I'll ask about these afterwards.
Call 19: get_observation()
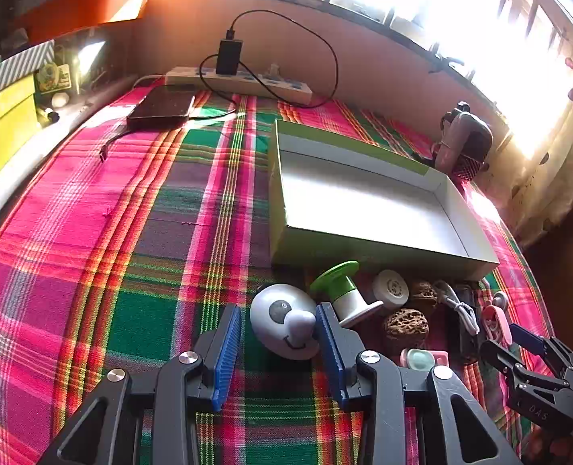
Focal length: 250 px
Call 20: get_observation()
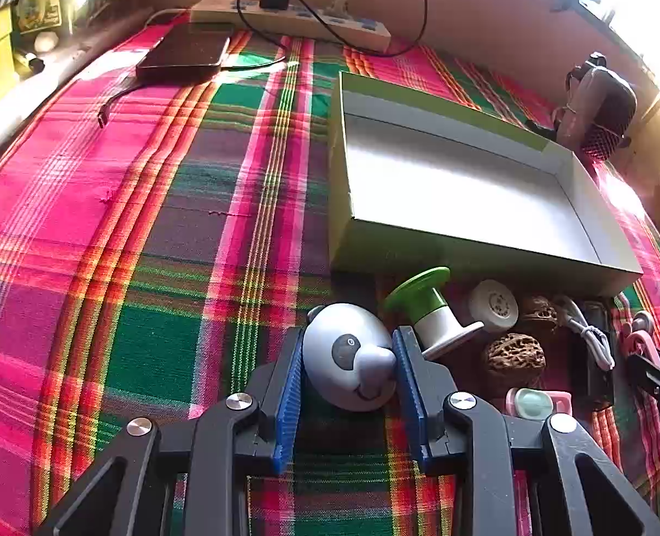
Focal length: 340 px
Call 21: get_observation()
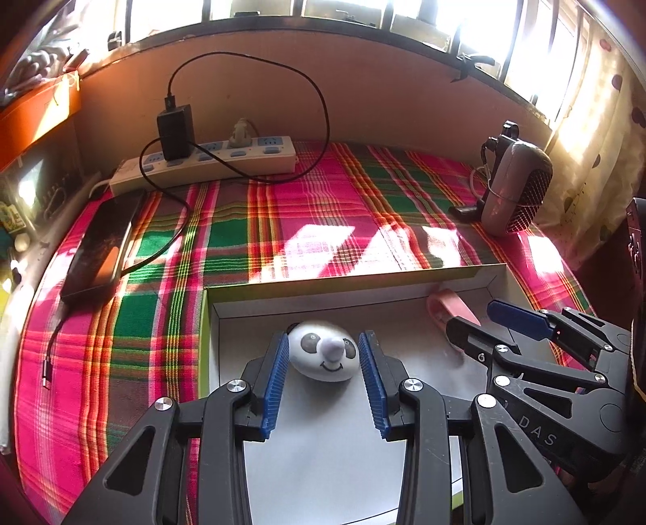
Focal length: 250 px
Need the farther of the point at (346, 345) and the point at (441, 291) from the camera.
the point at (441, 291)
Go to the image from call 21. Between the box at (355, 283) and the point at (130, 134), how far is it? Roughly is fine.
approximately 433 mm
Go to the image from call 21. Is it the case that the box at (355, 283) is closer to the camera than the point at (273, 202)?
yes
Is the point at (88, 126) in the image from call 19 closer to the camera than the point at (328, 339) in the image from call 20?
no
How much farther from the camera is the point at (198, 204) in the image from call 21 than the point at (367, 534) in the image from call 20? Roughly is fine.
140 mm
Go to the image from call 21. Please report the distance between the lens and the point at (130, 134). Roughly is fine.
approximately 271 mm
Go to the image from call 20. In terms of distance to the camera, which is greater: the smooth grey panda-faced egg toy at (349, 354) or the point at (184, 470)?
the smooth grey panda-faced egg toy at (349, 354)
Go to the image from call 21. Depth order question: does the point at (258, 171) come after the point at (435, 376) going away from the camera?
yes
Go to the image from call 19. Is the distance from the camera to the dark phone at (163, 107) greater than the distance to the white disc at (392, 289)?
yes
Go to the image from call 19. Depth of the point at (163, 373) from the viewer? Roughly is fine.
approximately 62 mm
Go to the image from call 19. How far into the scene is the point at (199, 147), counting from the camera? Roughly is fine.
approximately 223 mm
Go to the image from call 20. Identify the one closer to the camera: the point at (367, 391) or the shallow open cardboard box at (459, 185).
the point at (367, 391)
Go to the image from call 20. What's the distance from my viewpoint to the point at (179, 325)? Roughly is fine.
approximately 126 mm
